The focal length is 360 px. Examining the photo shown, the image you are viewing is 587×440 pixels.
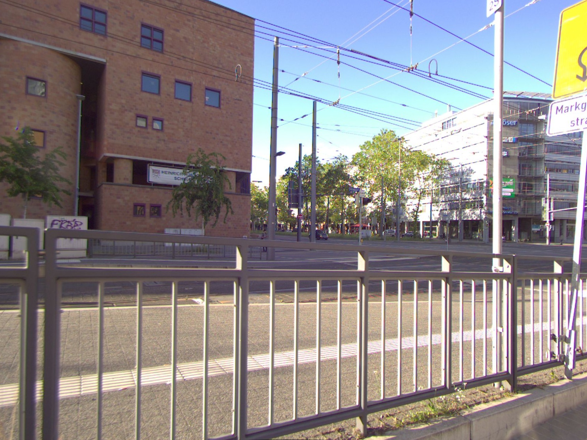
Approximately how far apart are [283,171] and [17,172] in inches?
2110

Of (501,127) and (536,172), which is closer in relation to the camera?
(501,127)

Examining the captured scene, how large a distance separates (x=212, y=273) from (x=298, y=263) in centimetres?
428

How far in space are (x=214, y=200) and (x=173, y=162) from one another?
7.41 meters

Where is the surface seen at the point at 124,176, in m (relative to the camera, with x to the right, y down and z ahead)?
(-12.85, -3.15, 27.47)

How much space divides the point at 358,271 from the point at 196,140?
23.0m

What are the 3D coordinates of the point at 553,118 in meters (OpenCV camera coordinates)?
(2.44, -0.92, 3.40)

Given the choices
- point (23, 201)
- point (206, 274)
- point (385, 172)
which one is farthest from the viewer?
point (385, 172)

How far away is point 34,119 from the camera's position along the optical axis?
24.2m

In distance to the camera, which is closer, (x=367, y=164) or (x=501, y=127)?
(x=501, y=127)

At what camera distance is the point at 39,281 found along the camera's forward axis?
26.9 ft

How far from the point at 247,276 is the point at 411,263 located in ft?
25.0

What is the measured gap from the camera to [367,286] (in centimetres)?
843

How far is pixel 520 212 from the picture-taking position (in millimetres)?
65516

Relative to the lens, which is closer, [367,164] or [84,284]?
[84,284]

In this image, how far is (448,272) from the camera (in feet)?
38.7

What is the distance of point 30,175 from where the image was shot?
65.1ft

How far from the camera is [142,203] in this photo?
2802 cm

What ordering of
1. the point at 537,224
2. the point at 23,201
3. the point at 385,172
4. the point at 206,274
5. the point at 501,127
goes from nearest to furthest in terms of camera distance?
the point at 501,127 → the point at 206,274 → the point at 23,201 → the point at 385,172 → the point at 537,224

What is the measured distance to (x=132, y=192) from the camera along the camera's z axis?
27.5m

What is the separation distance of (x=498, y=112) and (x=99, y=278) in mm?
9399

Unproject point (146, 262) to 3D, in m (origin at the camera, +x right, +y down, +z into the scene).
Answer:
(-4.39, 1.23, 10.75)

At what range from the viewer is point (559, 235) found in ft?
218
